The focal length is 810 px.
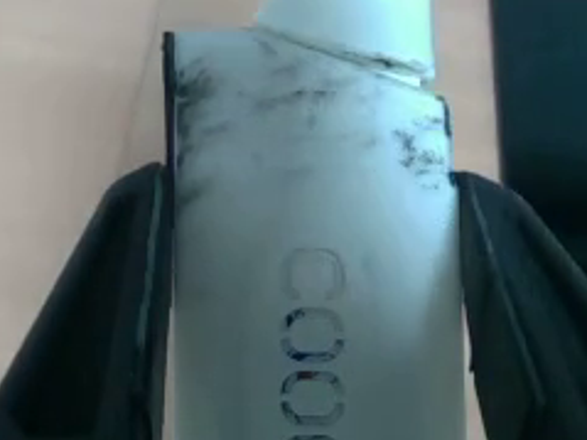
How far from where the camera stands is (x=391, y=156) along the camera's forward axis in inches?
4.79

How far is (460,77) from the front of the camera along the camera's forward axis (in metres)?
0.476

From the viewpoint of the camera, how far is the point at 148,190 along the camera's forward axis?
119 millimetres

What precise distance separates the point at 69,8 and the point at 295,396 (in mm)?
409

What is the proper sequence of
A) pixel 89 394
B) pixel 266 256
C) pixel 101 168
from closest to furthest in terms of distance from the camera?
pixel 89 394, pixel 266 256, pixel 101 168

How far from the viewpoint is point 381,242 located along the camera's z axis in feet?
0.388

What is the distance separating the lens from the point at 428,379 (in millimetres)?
118

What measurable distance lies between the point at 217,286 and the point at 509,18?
430 millimetres

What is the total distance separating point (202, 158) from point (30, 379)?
46mm

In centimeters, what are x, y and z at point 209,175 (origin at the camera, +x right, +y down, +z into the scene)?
(-1.3, -0.7, 12.1)

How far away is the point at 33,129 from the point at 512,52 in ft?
0.921

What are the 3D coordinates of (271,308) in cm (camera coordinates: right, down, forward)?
(-0.4, 1.3, 11.6)

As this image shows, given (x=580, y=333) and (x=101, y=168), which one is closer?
(x=580, y=333)

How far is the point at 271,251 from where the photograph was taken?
117 mm

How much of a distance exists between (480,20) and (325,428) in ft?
1.414

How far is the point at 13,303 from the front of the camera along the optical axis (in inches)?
14.53

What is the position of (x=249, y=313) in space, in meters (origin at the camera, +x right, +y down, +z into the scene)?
(-0.007, 0.013, 0.116)

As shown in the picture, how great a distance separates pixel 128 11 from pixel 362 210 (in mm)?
392

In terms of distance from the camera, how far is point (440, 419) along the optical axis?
11.8 centimetres

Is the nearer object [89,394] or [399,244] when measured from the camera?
[89,394]

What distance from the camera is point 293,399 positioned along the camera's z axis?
11.5 centimetres

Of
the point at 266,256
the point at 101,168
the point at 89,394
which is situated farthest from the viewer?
the point at 101,168

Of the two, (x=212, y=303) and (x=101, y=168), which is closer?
(x=212, y=303)
